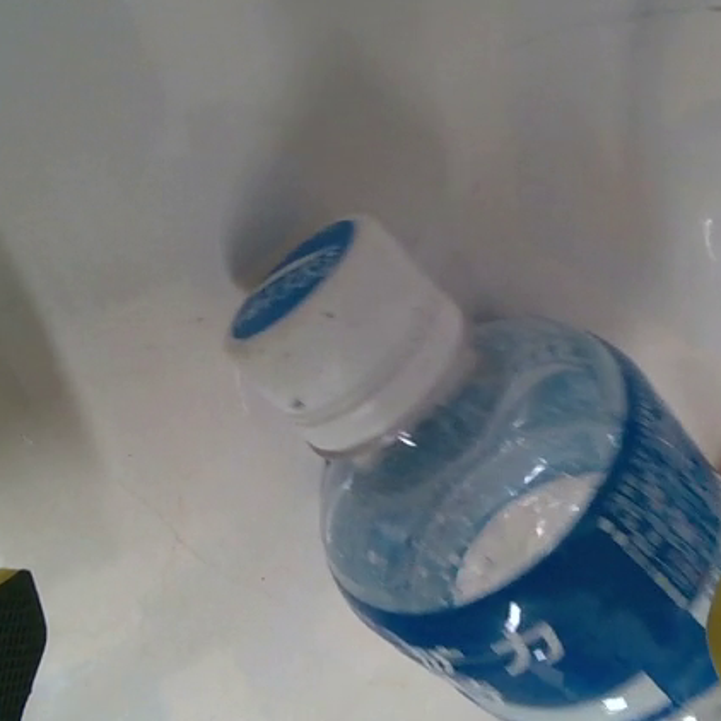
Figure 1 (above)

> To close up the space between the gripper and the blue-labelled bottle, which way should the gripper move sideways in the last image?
Right.
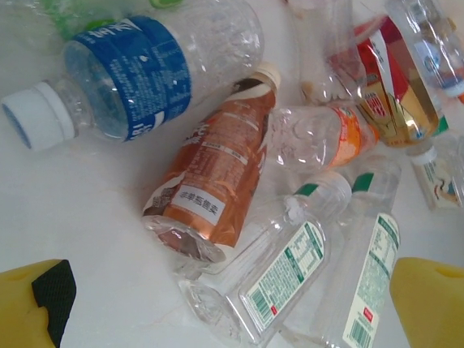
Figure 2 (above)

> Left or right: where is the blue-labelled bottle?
Left.
